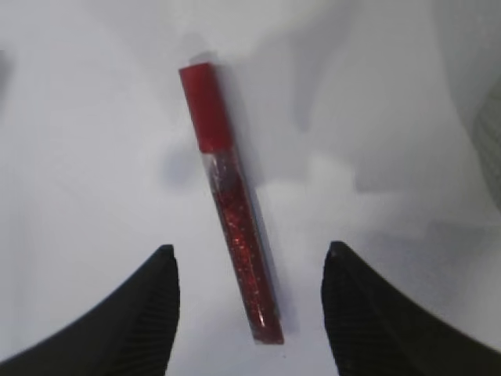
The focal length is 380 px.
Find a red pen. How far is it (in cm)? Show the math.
Pixel: (204, 98)
Edge pixels: (217, 210), (250, 201)
Apparent size = sqrt((250 - 217)**2 + (210 - 201)**2) = 34 px
True size ~ 1.4 cm
Depth = focal length * true size / apparent size = 380 * 1.4 / 34 = 15.6 cm
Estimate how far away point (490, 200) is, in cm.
15.5
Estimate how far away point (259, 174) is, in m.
0.162
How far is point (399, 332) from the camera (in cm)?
7.2
